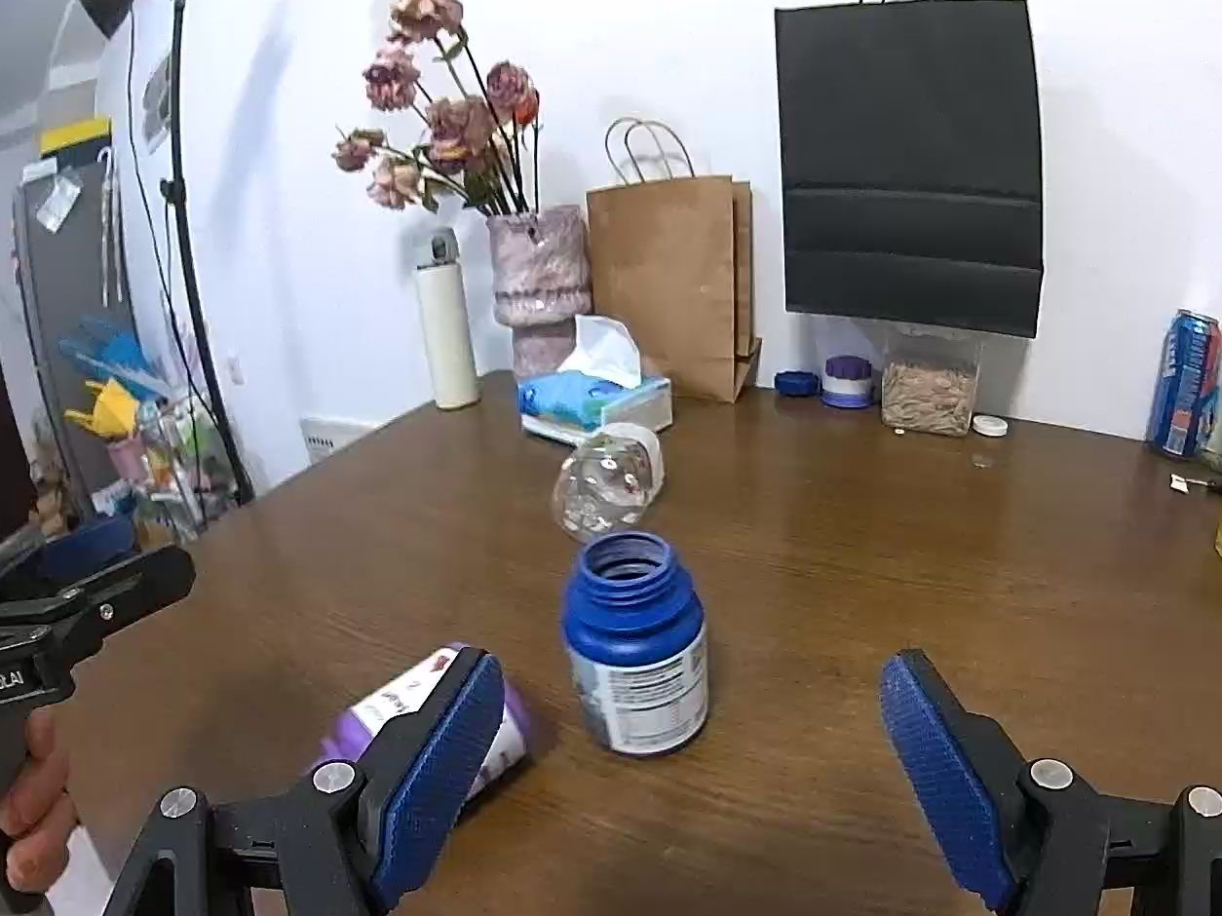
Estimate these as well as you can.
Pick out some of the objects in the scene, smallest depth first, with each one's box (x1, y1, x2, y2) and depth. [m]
1. purple bottle: [313, 643, 530, 801], 0.205 m
2. blue plastic bottle: [561, 531, 708, 755], 0.236 m
3. blue can: [1146, 311, 1221, 458], 0.495 m
4. clear plastic jar: [881, 327, 979, 437], 0.569 m
5. tissue pack: [518, 371, 673, 445], 0.573 m
6. brown paper bag: [587, 118, 759, 402], 0.662 m
7. flower vase: [485, 206, 592, 380], 0.690 m

